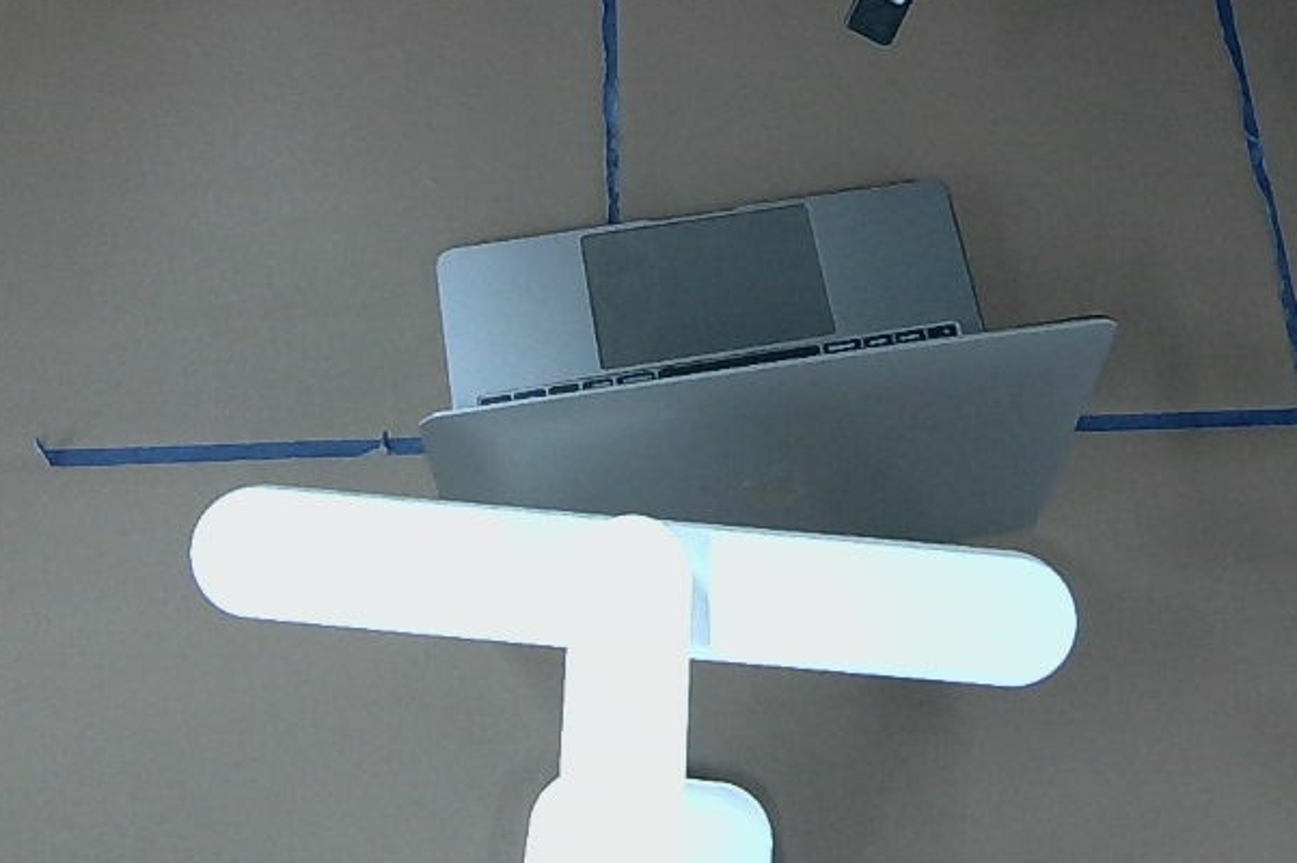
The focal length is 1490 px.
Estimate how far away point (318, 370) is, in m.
0.842
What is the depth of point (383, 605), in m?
0.461
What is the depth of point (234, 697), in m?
0.775
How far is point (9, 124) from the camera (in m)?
0.896
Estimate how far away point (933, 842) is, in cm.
75.5
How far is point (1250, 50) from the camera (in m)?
0.963
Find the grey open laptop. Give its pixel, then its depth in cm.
(829, 374), 64.2 cm
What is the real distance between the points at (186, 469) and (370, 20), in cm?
30.2
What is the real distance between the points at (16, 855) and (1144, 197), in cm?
71.7
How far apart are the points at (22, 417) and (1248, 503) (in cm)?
68.5
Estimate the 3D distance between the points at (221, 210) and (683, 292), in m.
0.280
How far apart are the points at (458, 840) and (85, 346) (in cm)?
34.7
